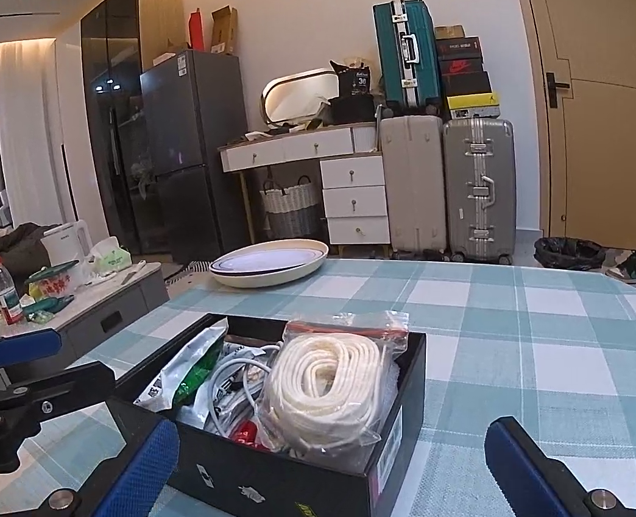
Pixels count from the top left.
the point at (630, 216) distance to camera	170.6 centimeters
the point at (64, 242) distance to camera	118.3 centimeters
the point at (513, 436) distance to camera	8.1 centimeters
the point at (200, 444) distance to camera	16.1 centimeters
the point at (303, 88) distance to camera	226.9 centimeters
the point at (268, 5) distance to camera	217.5 centimeters
